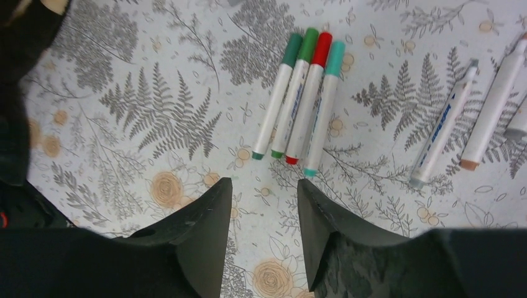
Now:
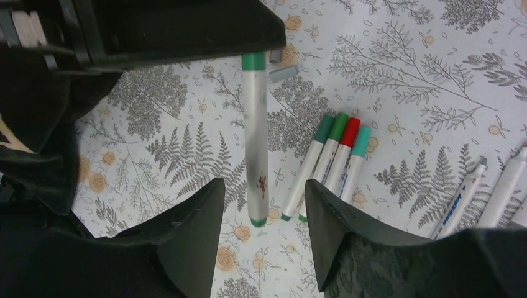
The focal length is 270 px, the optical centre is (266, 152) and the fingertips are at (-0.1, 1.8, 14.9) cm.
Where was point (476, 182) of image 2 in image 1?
[467, 88]
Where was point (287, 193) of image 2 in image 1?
[256, 129]
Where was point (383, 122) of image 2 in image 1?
[358, 35]
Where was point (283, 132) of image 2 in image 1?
[246, 62]
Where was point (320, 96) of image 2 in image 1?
[286, 14]
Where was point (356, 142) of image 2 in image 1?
[329, 61]
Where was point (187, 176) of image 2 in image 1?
[147, 125]
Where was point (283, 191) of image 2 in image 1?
[252, 128]
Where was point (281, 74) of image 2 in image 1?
out of view
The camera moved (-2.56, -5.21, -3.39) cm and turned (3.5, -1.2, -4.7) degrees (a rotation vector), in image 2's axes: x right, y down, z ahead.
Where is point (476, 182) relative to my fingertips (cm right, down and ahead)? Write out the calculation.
In image 1: (467, 88)
Lens distortion: small
Without the rotation = (467, 88) rotated by (-3.5, 1.2, 4.7) degrees = (478, 121)
Parallax in y = 121 - 182 = -61 px
Pixels from centre = 121 - 152 = -31 px
Depth = (focal length * move down - pixels from centre * move ahead) / parallax = (270 * (-5.21) - (-31) * (-3.39)) / (-61) = (-1406.7 - 105.09) / (-61) = -1511.79 / (-61) = 24.8 cm
Right of the camera ≈ 19.7 cm
Down from the camera ≈ 2.9 cm
Offset = (right, down, depth) - fingertips = (19.7, 2.9, 24.8) - (-0.1, 1.8, 14.9) = (19.8, 1.1, 9.9) cm
Between the fingers? no
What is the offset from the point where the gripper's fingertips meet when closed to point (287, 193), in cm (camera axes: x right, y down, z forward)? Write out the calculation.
In image 1: (256, 129)
Lens distortion: small
Without the rotation = (256, 129) rotated by (-3.5, 1.2, 4.7) degrees = (263, 145)
Parallax in y = 145 - 193 = -48 px
Pixels from centre = 145 - 152 = -7 px
Depth = (focal length * move down - pixels from centre * move ahead) / parallax = (270 * (-5.21) - (-7) * (-3.39)) / (-48) = (-1406.7 - 23.73) / (-48) = -1430.43 / (-48) = 29.8 cm
Right of the camera = (x - centre x) * depth / focal length = (287 - 266) * 29.8 / 270 = 2.3 cm
Down from the camera = (y - centre y) * depth / focal length = (193 - 152) * 29.8 / 270 = 4.5 cm
Offset = (right, down, depth) - fingertips = (2.3, 4.5, 29.8) - (-0.1, 1.8, 14.9) = (2.4, 2.7, 14.9) cm
Between the fingers? no
